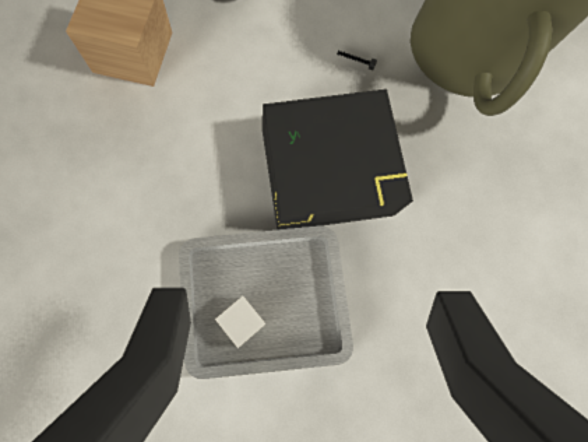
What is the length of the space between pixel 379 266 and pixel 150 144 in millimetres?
167

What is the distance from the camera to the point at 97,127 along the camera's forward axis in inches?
11.08

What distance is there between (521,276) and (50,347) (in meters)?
0.287

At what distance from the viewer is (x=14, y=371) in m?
0.244

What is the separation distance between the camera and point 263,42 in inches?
12.05

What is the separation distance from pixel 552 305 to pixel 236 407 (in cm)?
19.9

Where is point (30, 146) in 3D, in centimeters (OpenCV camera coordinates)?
(-17.4, -4.9, 27.5)

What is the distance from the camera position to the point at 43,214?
0.266 metres

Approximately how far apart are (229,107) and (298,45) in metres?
0.068

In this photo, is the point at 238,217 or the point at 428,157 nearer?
the point at 238,217

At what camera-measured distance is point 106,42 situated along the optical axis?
0.821 feet

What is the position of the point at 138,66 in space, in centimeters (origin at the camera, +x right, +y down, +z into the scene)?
(-9.9, -9.8, 26.9)

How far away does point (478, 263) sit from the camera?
28.2cm

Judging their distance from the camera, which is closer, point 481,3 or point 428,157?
point 481,3

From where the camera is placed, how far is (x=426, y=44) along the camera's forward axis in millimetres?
293

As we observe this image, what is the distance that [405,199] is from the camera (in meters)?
0.249
